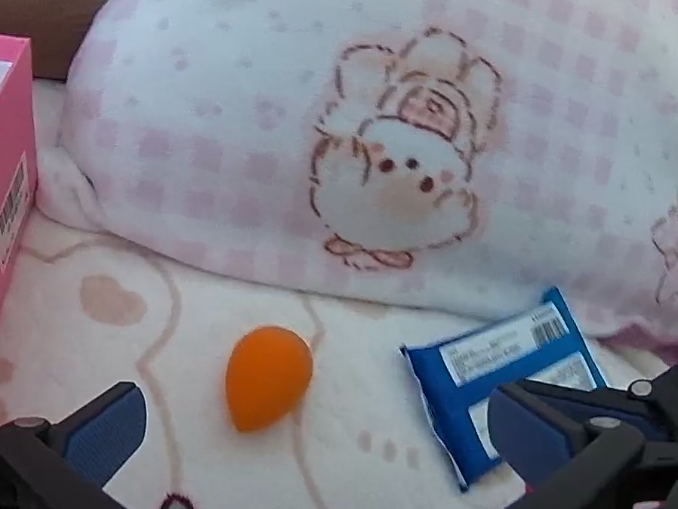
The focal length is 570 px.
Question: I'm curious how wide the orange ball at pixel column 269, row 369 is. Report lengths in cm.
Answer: 3.9 centimetres

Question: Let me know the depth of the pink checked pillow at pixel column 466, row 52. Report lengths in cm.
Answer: 28.3 centimetres

